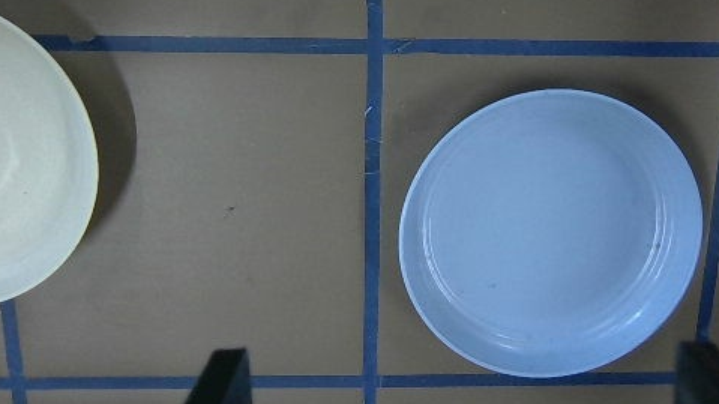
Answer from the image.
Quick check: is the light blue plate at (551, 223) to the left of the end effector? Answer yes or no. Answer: no
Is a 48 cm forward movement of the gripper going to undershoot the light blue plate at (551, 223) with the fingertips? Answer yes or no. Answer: no
